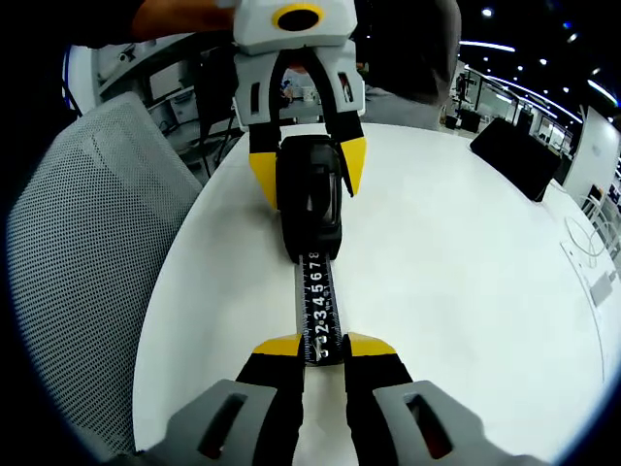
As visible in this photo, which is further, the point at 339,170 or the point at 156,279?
the point at 156,279

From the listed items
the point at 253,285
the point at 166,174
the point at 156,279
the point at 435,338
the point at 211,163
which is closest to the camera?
the point at 435,338

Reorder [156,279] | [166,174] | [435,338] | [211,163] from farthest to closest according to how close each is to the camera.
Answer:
[211,163], [166,174], [156,279], [435,338]

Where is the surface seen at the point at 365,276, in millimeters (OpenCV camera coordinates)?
(37, 30, 158)

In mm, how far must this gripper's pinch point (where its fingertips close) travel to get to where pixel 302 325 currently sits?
16

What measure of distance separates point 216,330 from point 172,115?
1.475 metres

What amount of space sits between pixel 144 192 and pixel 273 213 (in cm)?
16.7

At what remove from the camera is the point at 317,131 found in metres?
0.404

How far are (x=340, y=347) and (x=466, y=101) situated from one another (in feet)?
17.892

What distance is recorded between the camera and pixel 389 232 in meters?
0.191

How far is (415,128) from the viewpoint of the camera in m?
0.454

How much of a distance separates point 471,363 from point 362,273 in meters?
0.117

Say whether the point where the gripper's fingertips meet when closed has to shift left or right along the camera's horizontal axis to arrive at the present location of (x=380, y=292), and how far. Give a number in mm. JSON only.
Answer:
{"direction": "right", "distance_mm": 43}

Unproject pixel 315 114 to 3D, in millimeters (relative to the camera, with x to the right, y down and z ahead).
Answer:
(-11, -579, 836)

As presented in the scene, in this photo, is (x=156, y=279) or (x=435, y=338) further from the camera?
(x=156, y=279)

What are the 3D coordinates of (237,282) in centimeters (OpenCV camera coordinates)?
(-6.6, 3.5, 15.6)

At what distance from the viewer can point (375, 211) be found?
21.3cm

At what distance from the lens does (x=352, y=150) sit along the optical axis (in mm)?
145

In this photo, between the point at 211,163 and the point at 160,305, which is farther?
the point at 211,163

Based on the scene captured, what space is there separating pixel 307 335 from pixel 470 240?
0.630 ft

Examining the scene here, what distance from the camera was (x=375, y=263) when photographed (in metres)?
0.166

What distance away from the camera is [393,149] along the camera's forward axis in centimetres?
33.3

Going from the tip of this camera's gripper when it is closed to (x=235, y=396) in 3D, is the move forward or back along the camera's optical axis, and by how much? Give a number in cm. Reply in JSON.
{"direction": "back", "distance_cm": 7.6}

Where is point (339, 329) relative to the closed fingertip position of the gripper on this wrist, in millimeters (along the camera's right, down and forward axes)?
(9, -5, -6)

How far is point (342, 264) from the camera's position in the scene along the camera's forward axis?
0.166 m

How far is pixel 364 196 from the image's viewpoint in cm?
23.1

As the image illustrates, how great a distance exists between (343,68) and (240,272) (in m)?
0.182
